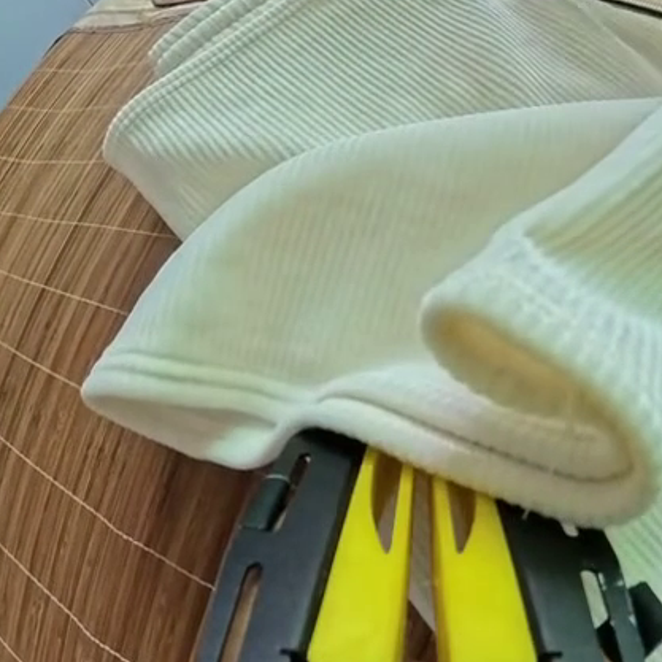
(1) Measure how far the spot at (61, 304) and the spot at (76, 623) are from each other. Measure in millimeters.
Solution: 318
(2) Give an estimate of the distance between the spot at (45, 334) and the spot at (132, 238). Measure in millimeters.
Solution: 141
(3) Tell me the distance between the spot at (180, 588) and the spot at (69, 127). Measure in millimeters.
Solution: 706
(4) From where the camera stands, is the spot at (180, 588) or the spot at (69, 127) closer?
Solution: spot at (180, 588)
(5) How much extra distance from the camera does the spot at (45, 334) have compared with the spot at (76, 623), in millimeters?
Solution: 146
